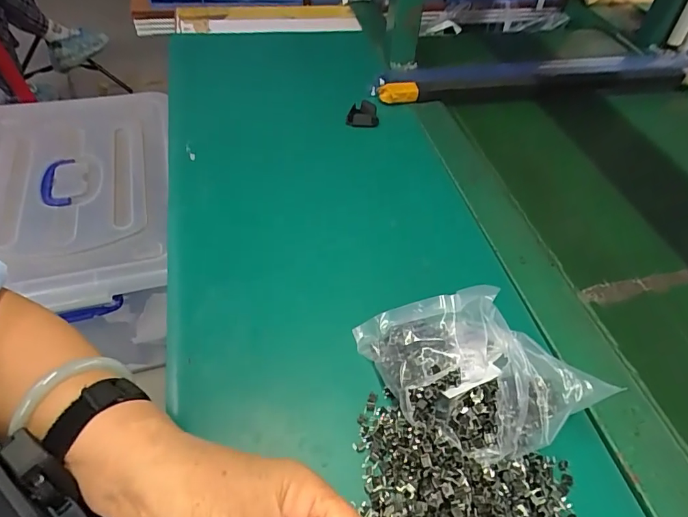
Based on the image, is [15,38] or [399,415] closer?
[399,415]

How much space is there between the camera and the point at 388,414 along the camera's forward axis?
1.054 ft

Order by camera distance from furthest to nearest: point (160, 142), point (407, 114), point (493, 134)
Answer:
point (160, 142) → point (493, 134) → point (407, 114)

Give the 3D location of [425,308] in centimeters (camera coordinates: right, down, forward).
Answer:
(6.1, 3.8, 33.7)

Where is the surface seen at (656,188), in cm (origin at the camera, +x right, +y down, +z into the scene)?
(57.6, -12.9, 83.0)

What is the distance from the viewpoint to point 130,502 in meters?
0.21

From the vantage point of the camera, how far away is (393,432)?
31.2cm

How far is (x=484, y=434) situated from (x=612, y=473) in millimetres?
100

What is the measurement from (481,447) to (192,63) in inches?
29.06

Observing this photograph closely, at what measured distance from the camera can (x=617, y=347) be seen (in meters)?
0.39

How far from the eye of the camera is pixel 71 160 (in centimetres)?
99.8

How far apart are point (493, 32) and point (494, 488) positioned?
2.896 ft

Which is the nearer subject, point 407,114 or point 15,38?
point 407,114

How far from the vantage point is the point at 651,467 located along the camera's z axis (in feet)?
1.02

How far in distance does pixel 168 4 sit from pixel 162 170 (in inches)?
22.51

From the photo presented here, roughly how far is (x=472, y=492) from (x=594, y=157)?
71.0 centimetres

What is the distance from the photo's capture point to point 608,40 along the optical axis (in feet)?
2.84

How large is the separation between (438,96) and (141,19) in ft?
1.64

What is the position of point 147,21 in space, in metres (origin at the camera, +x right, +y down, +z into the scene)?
(-0.320, -0.387, 0.735)

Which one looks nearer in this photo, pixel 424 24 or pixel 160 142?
pixel 424 24

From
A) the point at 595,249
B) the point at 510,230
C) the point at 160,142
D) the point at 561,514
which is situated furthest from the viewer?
the point at 160,142

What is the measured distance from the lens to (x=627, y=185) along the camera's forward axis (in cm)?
83.8

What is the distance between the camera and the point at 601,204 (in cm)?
87.7
